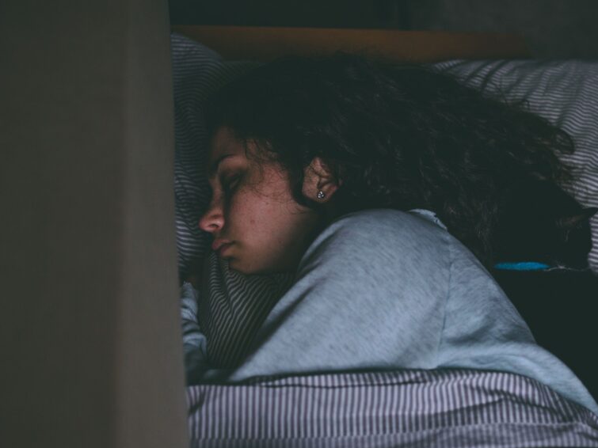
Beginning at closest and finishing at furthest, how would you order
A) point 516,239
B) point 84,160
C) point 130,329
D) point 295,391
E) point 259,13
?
point 130,329 → point 84,160 → point 295,391 → point 516,239 → point 259,13

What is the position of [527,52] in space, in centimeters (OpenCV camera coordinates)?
(57, -43, 138)

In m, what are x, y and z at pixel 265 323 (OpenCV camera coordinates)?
(-0.04, 0.12, 0.66)

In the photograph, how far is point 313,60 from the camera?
105cm

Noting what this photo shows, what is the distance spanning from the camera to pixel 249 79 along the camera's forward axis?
39.9 inches

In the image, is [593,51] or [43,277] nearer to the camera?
[43,277]

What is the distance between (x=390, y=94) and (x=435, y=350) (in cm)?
50

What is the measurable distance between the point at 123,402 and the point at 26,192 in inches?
5.5

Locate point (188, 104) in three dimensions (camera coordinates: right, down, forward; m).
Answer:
(-0.22, -0.24, 1.16)

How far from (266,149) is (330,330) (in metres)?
0.40

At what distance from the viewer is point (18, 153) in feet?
1.14

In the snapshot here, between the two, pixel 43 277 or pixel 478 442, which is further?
pixel 478 442

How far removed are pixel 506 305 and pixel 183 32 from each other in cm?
96

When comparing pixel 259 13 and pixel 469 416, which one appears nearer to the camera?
pixel 469 416

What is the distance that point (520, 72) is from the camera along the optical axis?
1195 mm

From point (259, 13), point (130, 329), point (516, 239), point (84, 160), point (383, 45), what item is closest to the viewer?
point (130, 329)

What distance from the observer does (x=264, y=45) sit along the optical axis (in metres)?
1.31

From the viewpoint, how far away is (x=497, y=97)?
1135mm

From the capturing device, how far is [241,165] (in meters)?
0.93

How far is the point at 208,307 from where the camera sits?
91 cm

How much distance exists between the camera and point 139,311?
31cm

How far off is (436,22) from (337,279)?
5.48 ft

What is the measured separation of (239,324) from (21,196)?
520 millimetres
